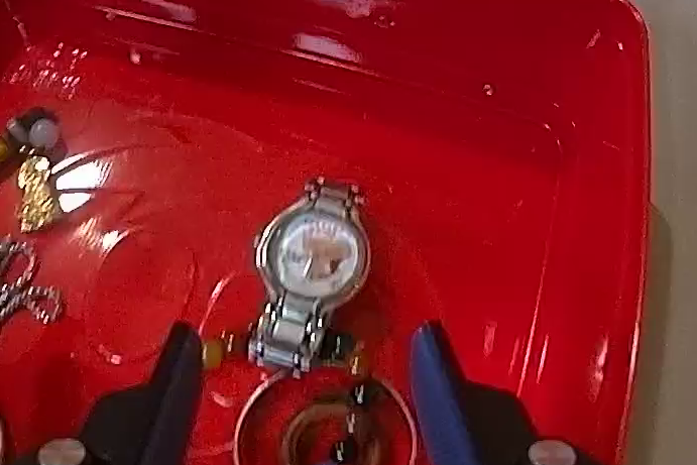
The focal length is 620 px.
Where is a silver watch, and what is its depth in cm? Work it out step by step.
Location: (313, 253)
Edges: (304, 372), (317, 180)
Span in the image = √((317 - 304)² + (372 - 180)²) = 192 px
Actual span ≈ 5.3 cm
Distance from the camera = focal length × actual span / span in the image = 620 × 5.3 / 192 = 17.1 cm
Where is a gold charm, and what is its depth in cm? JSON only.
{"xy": [38, 208], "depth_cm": 18.6}
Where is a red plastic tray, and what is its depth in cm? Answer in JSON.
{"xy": [223, 48], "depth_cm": 21.1}
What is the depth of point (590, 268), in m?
0.14
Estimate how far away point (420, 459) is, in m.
0.16
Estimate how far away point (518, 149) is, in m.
0.20
